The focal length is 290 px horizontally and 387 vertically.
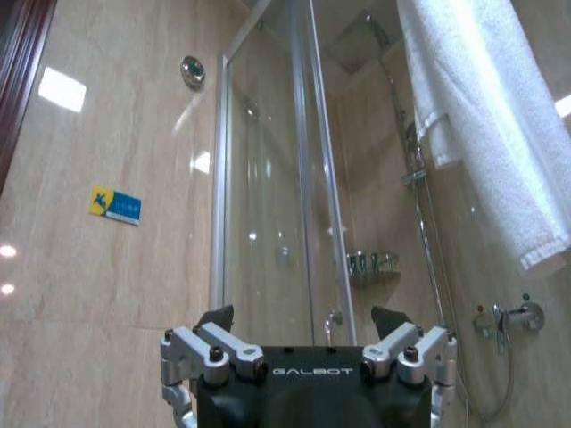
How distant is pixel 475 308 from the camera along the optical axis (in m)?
1.10

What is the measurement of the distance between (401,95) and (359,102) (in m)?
0.26

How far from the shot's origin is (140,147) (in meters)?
0.86

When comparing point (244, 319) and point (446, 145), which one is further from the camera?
point (244, 319)

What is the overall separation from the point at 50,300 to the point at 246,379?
718 millimetres

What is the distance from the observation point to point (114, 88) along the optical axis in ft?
2.78

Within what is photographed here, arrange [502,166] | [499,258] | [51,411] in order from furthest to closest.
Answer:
[499,258] > [51,411] > [502,166]

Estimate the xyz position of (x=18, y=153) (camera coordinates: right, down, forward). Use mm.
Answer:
(-611, -113, 660)

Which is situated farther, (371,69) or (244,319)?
(371,69)

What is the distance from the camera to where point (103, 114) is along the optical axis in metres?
0.81

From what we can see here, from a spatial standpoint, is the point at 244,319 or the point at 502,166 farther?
the point at 244,319

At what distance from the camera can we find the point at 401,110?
1422mm

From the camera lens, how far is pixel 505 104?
513 mm

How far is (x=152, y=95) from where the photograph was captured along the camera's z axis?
0.93m

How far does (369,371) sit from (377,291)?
1.35m

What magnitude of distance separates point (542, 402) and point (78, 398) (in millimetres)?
1288

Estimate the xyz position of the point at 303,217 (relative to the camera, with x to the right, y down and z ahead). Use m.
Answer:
(0.037, -0.005, 0.681)

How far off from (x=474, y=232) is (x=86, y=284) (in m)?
1.30

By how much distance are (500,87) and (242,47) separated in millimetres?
844

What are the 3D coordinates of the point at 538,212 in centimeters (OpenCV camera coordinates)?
(38.6, -0.8, 44.6)

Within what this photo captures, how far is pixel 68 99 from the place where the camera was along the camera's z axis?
2.485 ft

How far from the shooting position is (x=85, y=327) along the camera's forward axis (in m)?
0.66

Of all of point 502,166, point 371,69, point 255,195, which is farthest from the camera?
point 371,69
